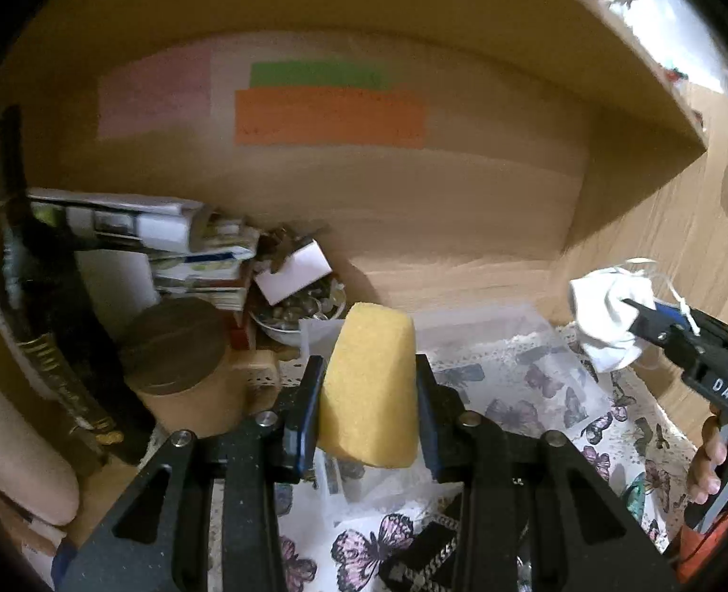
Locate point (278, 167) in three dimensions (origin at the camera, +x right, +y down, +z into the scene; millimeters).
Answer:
(-90, -135, 277)

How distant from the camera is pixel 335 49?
0.212 meters

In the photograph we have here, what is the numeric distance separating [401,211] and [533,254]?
0.262 metres

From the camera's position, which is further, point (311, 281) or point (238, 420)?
point (311, 281)

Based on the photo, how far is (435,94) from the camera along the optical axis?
10.24 inches

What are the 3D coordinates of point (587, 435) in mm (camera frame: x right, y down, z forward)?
(248, 158, 225)

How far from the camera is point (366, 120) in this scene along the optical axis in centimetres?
26.8

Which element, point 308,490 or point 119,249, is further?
point 308,490

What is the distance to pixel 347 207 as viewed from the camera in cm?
32.3

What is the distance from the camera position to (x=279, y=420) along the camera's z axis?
0.077 m

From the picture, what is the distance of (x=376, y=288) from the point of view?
15.67 inches

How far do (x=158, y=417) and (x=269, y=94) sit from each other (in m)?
0.303

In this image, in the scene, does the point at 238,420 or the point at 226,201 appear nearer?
the point at 238,420

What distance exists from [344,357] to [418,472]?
0.560ft

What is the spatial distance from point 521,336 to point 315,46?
424mm

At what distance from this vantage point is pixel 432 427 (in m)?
0.075

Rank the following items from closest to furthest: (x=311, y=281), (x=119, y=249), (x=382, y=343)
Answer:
(x=382, y=343) → (x=119, y=249) → (x=311, y=281)

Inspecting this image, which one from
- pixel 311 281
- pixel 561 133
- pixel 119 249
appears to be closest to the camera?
pixel 119 249

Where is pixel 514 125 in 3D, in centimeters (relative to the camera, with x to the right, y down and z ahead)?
(19.5, -22.0, 29.5)

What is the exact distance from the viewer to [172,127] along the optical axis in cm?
21.6

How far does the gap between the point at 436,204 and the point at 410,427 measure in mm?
307

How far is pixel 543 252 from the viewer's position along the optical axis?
1.429 feet

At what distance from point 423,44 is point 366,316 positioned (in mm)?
300
